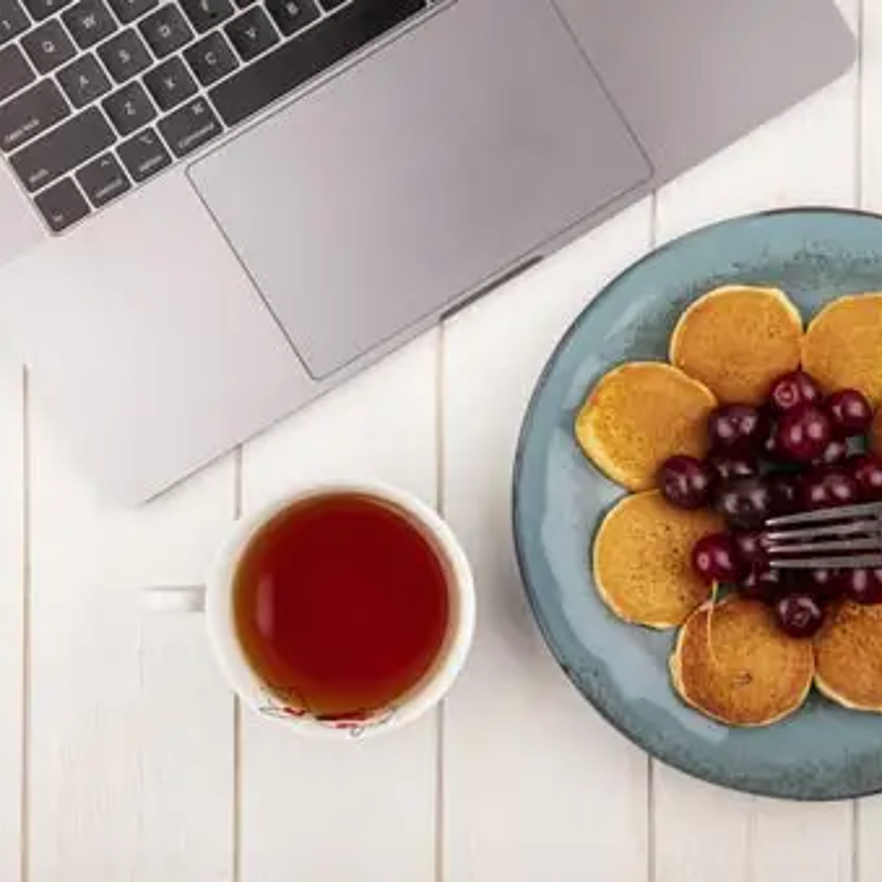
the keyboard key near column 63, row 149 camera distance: 1168 millimetres
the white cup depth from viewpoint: 1146 millimetres
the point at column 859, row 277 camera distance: 1186 millimetres
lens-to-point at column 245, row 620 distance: 1151 millimetres
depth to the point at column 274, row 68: 1179 millimetres
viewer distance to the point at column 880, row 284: 1186 millimetres
